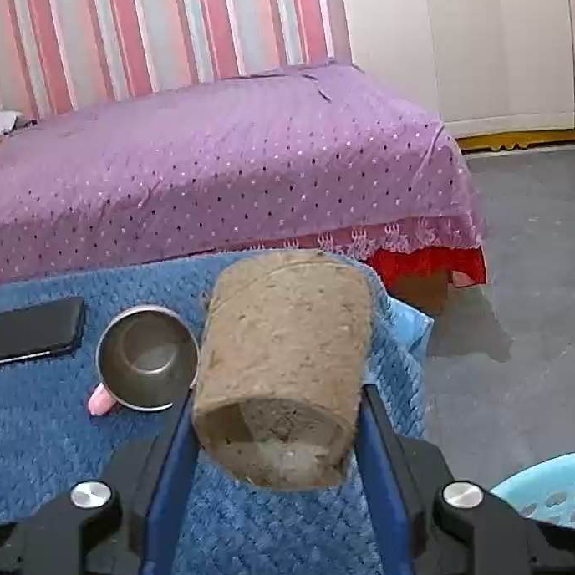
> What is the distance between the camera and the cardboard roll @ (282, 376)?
Around 10.5 cm.
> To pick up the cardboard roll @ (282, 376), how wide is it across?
Around 3.9 cm.
